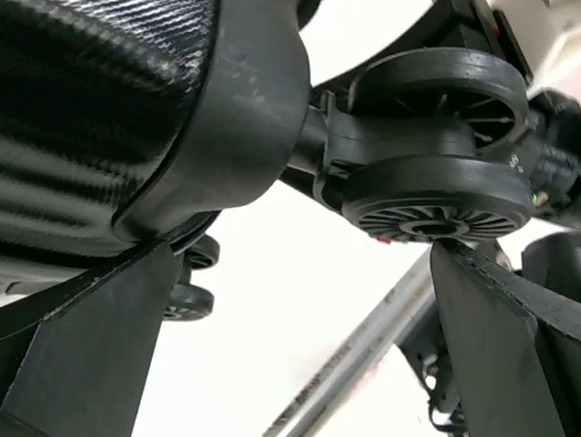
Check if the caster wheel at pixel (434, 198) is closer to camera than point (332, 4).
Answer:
yes
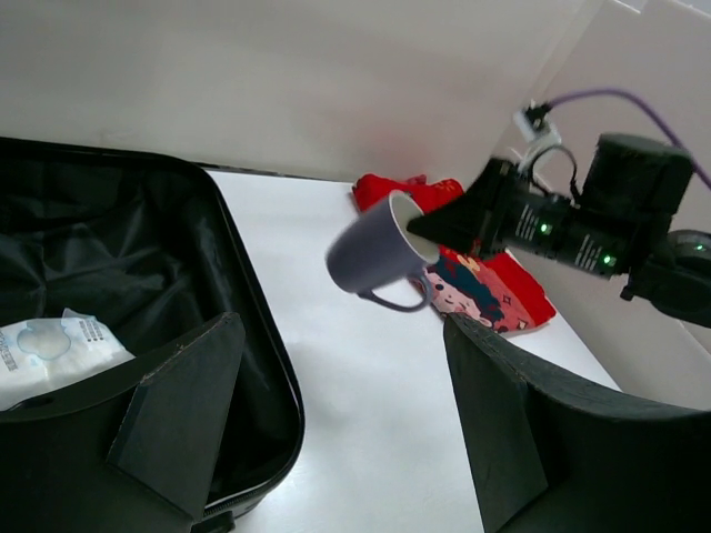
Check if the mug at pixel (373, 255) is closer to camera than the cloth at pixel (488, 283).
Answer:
yes
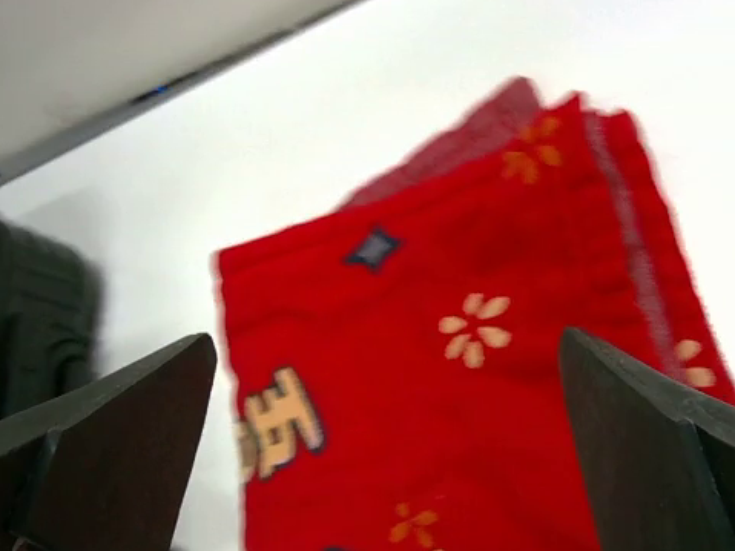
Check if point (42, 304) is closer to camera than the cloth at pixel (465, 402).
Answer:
no
